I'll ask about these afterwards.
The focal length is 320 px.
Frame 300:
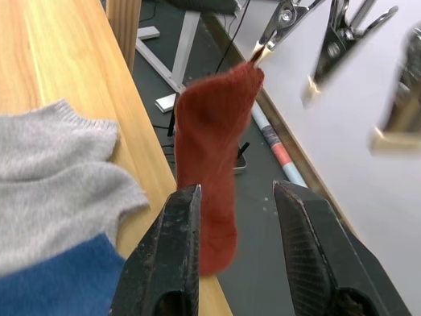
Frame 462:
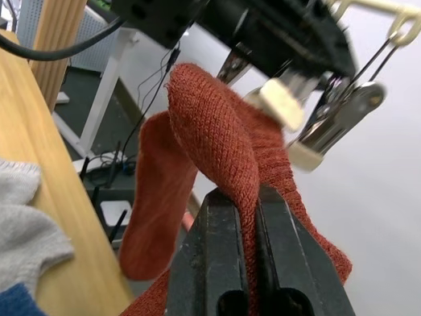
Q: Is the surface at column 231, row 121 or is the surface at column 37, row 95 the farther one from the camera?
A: The surface at column 37, row 95.
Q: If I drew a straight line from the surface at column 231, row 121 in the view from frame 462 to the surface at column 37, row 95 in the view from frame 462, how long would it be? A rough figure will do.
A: 42 cm.
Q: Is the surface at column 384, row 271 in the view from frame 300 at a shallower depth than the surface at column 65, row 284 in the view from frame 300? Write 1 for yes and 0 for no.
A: 1
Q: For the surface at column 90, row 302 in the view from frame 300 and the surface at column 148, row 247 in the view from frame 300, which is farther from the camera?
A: The surface at column 90, row 302 in the view from frame 300.
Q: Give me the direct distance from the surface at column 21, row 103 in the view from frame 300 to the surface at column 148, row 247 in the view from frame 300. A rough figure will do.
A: 31 cm.
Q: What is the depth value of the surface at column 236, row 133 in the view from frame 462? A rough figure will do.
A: 9 cm.
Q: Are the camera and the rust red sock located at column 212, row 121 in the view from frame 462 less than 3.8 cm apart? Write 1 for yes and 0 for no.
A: 0
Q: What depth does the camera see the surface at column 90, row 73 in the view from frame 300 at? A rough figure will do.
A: 37 cm.
